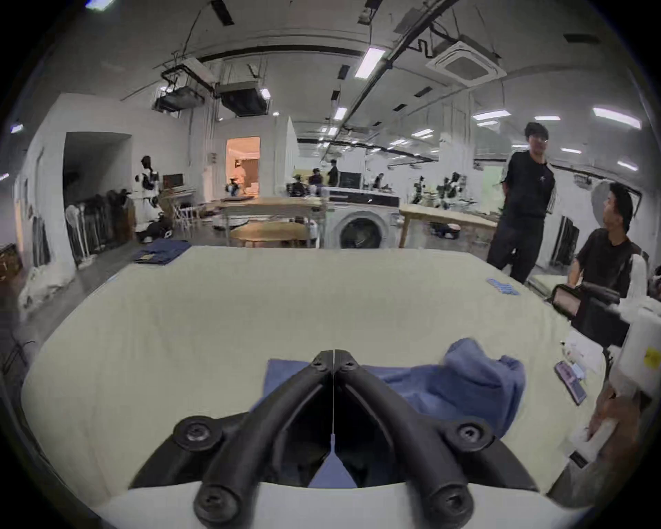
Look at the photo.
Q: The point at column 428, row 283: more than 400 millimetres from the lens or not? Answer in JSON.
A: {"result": true}
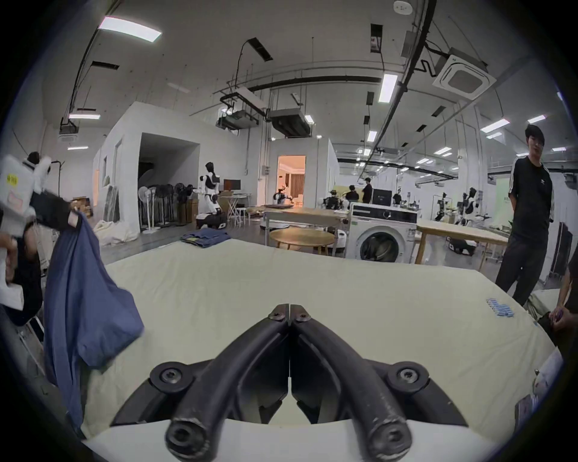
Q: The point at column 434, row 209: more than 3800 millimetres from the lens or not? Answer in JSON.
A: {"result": true}
